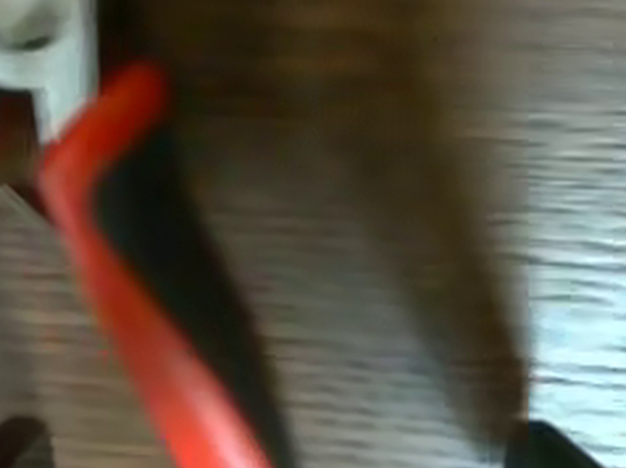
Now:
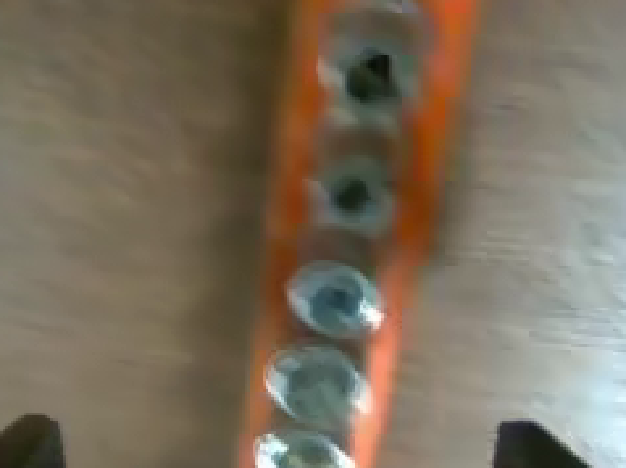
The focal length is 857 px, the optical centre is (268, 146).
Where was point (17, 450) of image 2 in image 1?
on the gripper
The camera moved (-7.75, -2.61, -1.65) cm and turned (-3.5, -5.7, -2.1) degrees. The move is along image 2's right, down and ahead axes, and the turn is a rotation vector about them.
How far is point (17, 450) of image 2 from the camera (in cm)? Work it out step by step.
Match in image 1: it moves with the camera, so can't triangulate
Estimated depth ~ 8.2 cm
